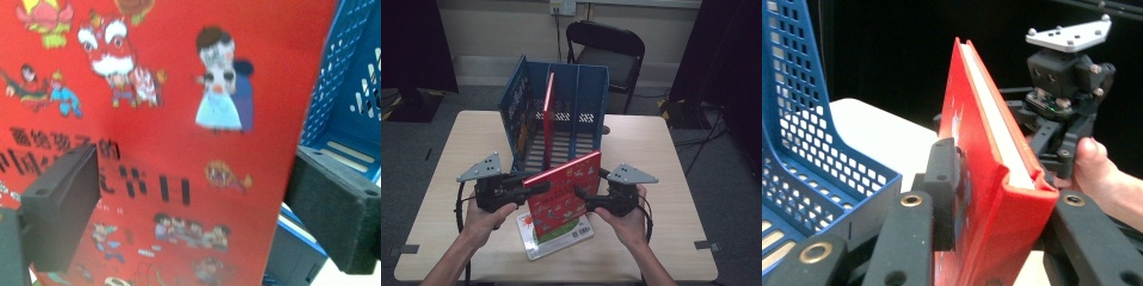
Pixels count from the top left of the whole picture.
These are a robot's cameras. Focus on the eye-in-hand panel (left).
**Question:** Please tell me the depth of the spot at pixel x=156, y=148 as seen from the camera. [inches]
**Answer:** 4.2 inches.

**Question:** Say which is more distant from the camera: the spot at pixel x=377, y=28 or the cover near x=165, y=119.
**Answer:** That would be the spot at pixel x=377, y=28.

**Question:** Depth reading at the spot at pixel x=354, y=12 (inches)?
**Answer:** Depth: 10.5 inches.

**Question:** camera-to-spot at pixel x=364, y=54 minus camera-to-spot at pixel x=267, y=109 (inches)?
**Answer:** The spot at pixel x=364, y=54 is farther by 9.6 inches.

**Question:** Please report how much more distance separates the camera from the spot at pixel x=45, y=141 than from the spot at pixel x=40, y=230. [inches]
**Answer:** Around 2.3 inches deeper.

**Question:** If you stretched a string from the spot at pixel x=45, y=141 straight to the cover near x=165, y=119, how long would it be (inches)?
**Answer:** Roughly 2.6 inches.

